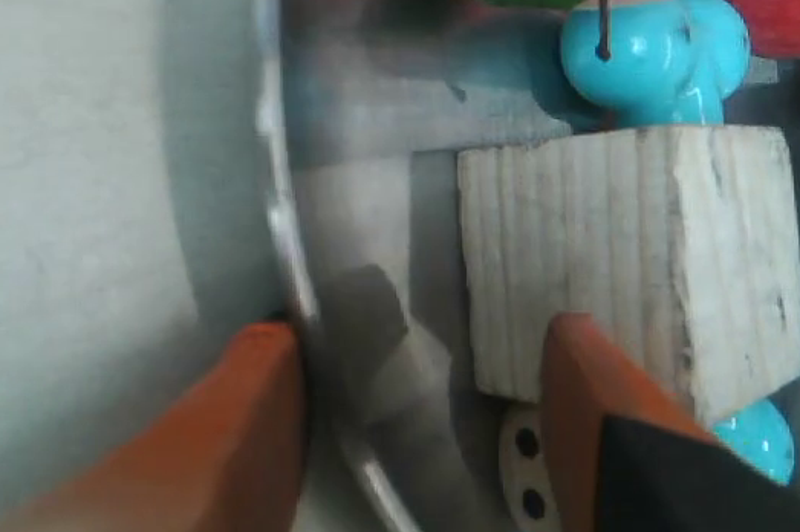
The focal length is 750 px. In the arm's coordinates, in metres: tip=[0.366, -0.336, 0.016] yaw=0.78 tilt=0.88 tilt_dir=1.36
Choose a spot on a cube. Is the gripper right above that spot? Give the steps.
Cube: pixel (640, 260)
Going straight down, the gripper lands at: (377, 356)
Gap right in the image ≈ 0.026 m
Gap up in the image ≈ 0.016 m
Image right, in the arm's axes = (cos(yaw), sin(yaw)) = (cos(0.78), sin(0.78)) = (0.711, 0.703)
Image up, in the arm's axes = (-sin(yaw), cos(yaw)) = (-0.703, 0.711)
Move = gap right × image right + gap up × image up = 0.026 × (0.711, 0.703) + 0.016 × (-0.703, 0.711) = (0.007, 0.030) m
New position = tip + move = (0.366, -0.336) + (0.007, 0.030) = (0.373, -0.306) m
Distance to move = √(0.007² + 0.030²) = 0.031 m
Lined up (within 0.02 m)? 0.031 ≥ 0.02, so no
